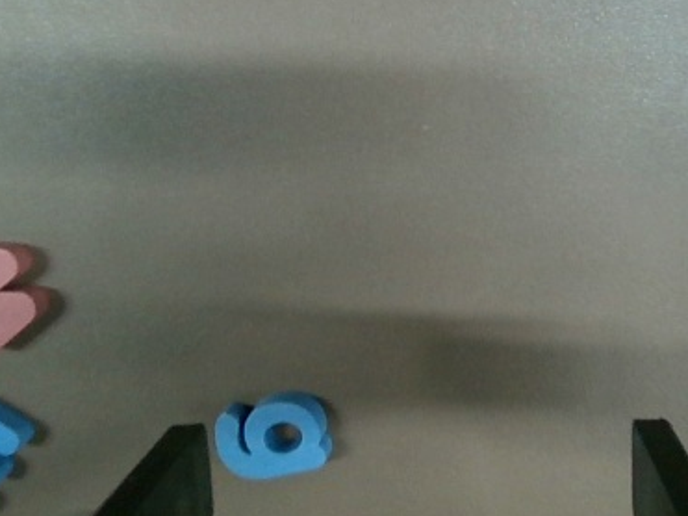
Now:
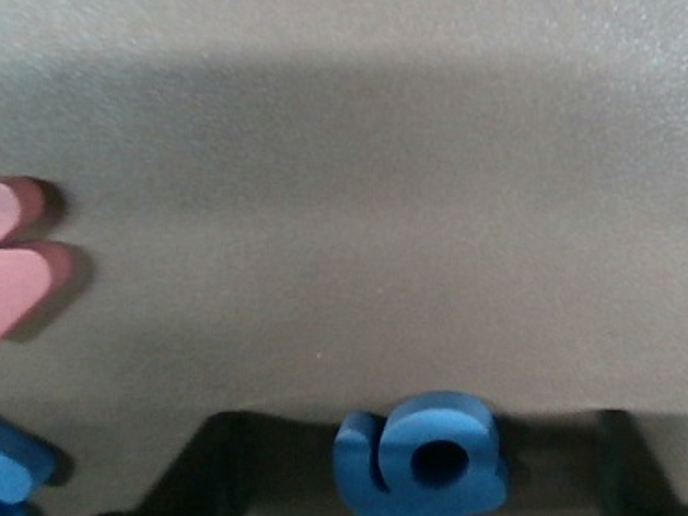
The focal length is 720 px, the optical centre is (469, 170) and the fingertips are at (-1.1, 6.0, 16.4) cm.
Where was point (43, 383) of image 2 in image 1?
[30, 376]
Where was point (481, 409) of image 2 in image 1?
[314, 403]
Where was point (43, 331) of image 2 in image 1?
[30, 343]
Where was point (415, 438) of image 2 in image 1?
[268, 421]
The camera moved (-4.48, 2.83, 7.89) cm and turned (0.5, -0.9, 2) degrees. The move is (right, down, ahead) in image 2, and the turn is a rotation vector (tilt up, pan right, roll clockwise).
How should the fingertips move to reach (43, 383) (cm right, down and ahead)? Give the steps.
In image 1: (30, 376)
Lens distortion: small, but there's too little parallax to triangulate reliably
Depth ≈ 14.7 cm
Right of the camera = (x - centre x) * depth / focal length = (43 - 469) * 14.7 / 720 = -8.7 cm
Down from the camera = (y - centre y) * depth / focal length = (383 - 170) * 14.7 / 720 = 4.3 cm
From the fingertips = (right, down, depth) - fingertips = (-8.7, 4.3, 14.7) - (-1.1, 6.0, 16.4) = (-7.6, -1.7, -1.7) cm
Between the fingers? no
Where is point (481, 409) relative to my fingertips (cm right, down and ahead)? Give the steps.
In image 1: (314, 403)
Lens distortion: small
Corrected for the turn = (314, 403) rotated by (-0.5, 0.9, -2) degrees = (334, 414)
Parallax in x = 334 - 481 = -147 px
Pixels from centre = 334 - 469 = -135 px
Depth = (focal length * move right - pixels from centre * move ahead) / parallax = (720 * (-4.48) - (-135) * 7.89) / (-147) = (-3225.6 - (-1065.15)) / (-147) = -2160.45 / (-147) = 14.7 cm
Right of the camera = (x - centre x) * depth / focal length = (481 - 469) * 14.7 / 720 = 0.2 cm
Down from the camera = (y - centre y) * depth / focal length = (409 - 170) * 14.7 / 720 = 4.9 cm
From the fingertips = (right, down, depth) - fingertips = (0.2, 4.9, 14.7) - (-1.1, 6.0, 16.4) = (1.3, -1.1, -1.7) cm
Between the fingers? maybe
